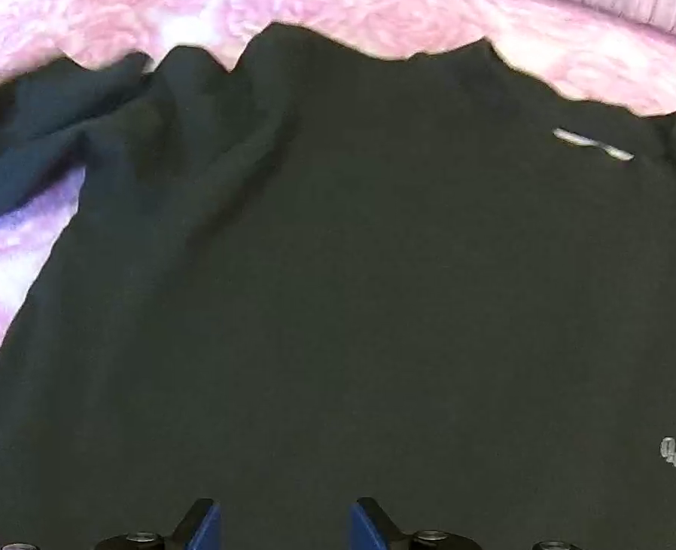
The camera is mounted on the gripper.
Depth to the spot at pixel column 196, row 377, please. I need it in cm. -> approx. 23.9 cm
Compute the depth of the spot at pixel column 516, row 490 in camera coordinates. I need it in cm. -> approx. 21.0 cm
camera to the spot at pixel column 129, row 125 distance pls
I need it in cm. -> approx. 32.9 cm
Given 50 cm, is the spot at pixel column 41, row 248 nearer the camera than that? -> yes
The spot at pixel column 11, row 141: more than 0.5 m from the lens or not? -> no
